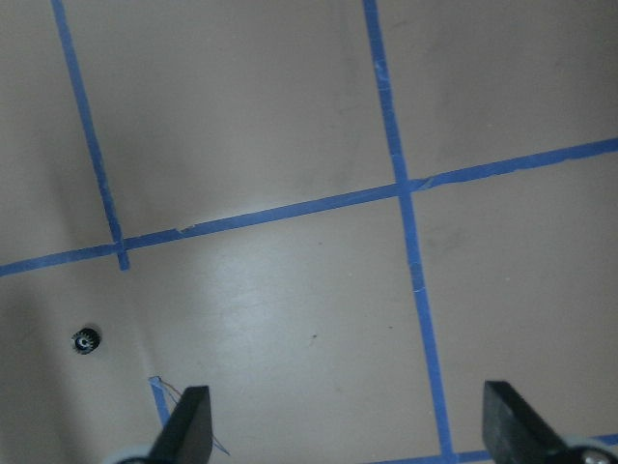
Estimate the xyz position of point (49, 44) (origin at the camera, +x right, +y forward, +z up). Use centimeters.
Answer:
(-21.5, 36.8, 15.4)

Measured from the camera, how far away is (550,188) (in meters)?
0.344

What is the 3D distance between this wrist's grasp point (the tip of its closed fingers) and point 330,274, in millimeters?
216

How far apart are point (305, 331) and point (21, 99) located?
0.312 meters

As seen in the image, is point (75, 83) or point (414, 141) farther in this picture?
point (75, 83)

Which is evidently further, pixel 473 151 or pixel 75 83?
pixel 75 83

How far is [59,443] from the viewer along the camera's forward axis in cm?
43.5

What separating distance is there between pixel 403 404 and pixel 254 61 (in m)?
0.311

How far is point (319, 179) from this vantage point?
1.189 feet

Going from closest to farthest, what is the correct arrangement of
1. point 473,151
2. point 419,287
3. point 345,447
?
point 473,151 → point 419,287 → point 345,447

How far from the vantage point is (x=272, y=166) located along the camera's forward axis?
36.5cm

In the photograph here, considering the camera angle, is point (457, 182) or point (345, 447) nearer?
point (457, 182)

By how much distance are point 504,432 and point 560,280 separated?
26.8 centimetres

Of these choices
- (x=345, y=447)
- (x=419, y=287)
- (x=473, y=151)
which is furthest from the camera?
(x=345, y=447)

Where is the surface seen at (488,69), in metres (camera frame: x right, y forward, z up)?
(0.132, 0.334, 0.121)

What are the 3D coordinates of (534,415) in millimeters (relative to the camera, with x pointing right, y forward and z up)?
(61, 121, -50)

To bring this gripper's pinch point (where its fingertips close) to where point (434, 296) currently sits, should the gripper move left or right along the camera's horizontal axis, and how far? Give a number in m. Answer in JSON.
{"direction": "right", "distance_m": 0.089}

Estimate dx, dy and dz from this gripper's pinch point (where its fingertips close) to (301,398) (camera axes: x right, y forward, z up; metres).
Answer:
(-0.020, 0.238, -0.090)

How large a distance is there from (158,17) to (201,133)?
0.312 feet

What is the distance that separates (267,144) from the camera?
0.362m

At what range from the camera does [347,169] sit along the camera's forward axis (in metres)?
0.359

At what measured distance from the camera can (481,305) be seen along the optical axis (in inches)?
14.39

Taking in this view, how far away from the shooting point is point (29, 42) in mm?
370

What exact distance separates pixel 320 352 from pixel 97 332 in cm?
20.4

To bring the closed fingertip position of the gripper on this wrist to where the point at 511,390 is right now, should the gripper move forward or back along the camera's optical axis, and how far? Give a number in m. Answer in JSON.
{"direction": "back", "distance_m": 0.024}

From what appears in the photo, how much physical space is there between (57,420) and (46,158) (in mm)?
250

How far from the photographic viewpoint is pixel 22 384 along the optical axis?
42.8cm
